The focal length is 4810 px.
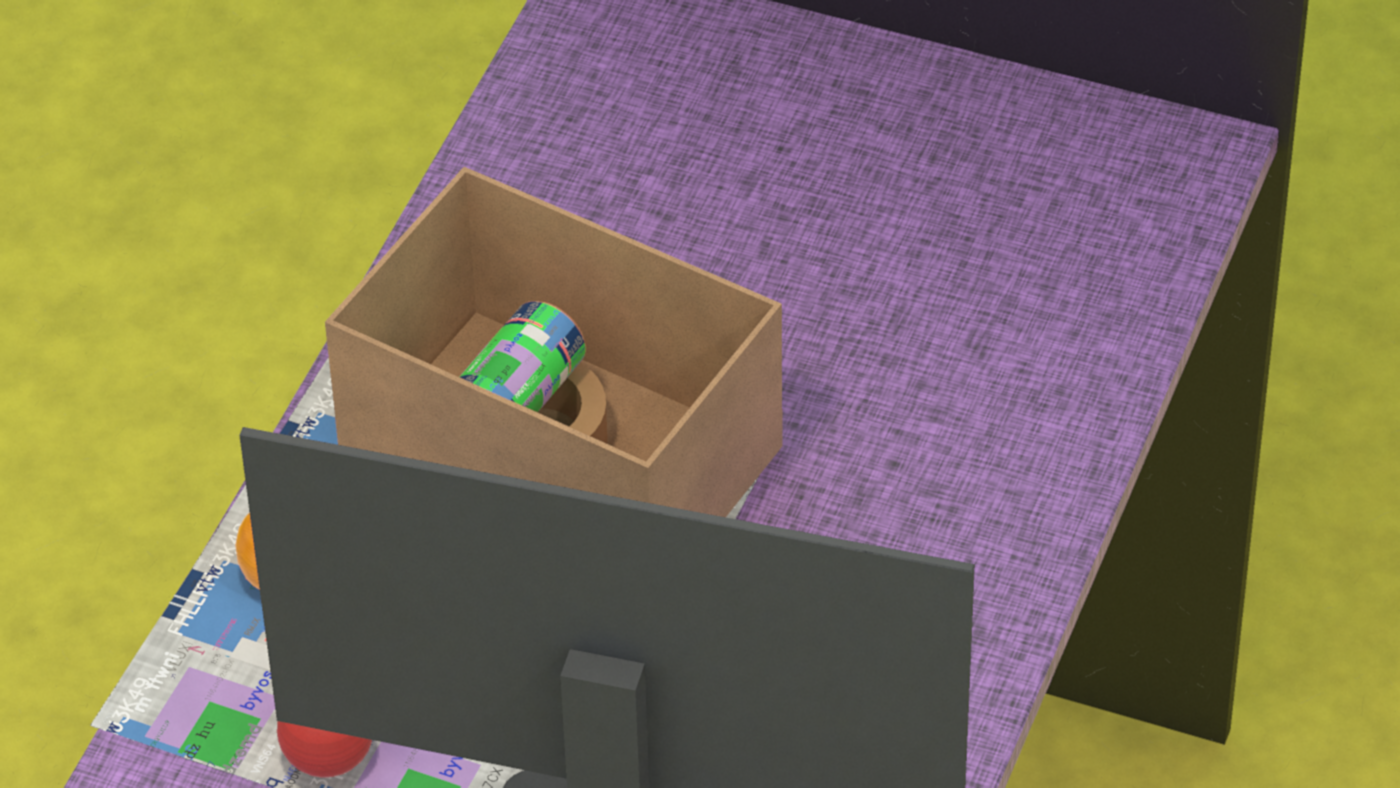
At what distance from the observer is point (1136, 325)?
157.66 inches

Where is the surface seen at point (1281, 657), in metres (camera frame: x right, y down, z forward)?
(0.589, 0.267, 4.867)

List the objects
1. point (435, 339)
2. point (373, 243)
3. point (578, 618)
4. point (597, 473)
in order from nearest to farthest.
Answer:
point (578, 618)
point (597, 473)
point (435, 339)
point (373, 243)

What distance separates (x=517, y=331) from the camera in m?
3.851

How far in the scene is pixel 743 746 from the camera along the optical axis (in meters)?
3.456

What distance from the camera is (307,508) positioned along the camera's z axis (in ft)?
11.098

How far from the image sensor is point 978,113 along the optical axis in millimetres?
4175

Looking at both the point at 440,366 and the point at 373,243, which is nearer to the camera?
the point at 440,366

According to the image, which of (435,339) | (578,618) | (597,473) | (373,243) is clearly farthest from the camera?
(373,243)

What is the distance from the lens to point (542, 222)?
3.887 m

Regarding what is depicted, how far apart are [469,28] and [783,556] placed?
2301 millimetres

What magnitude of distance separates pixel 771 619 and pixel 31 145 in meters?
2.240

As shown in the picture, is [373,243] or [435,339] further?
[373,243]

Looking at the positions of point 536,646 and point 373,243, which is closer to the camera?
point 536,646

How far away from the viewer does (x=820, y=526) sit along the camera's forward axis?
386.3 cm

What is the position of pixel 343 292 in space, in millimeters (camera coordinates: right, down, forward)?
(-388, -110, 5228)

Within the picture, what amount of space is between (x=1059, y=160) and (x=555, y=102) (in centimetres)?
44.2

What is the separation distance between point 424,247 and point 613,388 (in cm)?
20.4

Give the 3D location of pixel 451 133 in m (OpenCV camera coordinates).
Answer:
(-0.215, -0.226, 4.169)

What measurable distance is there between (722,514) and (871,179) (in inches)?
15.97

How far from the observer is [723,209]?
4.102 meters

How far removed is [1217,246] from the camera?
13.333 feet

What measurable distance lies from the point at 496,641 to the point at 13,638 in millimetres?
1574
